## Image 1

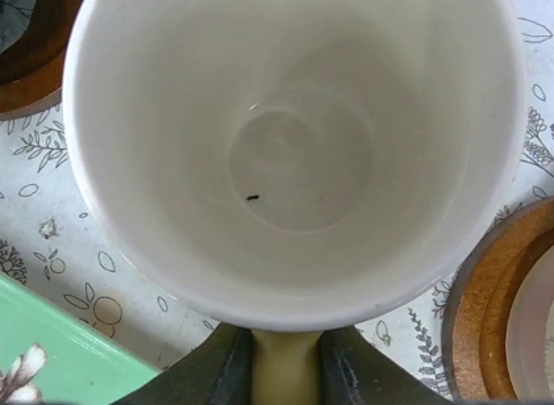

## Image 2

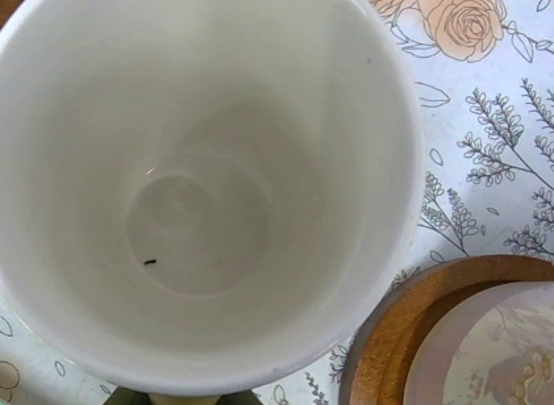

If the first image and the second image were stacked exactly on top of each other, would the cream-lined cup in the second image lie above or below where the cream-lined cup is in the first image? Below.
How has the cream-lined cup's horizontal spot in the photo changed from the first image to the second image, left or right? Left.
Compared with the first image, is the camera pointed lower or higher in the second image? Higher.
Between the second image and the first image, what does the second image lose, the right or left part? Left.
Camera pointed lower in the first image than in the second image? Yes.
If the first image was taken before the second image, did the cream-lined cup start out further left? No.
